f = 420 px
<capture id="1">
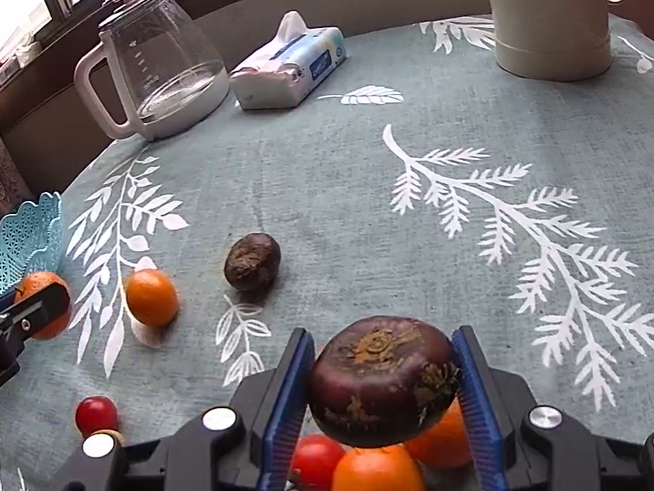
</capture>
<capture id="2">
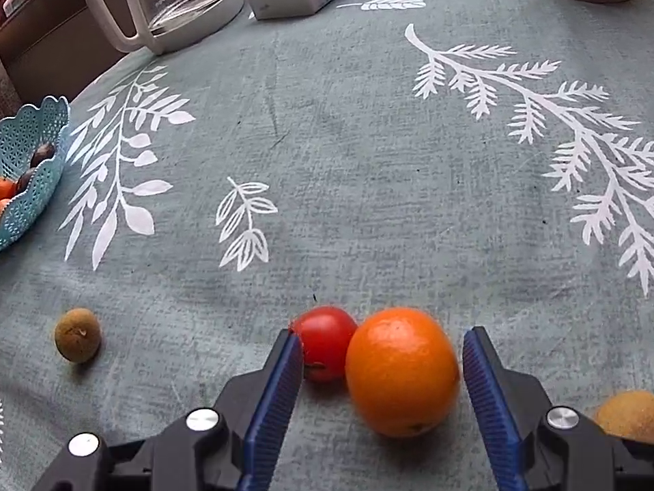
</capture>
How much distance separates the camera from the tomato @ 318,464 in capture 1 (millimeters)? 151
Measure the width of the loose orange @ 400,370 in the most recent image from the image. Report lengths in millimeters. 33
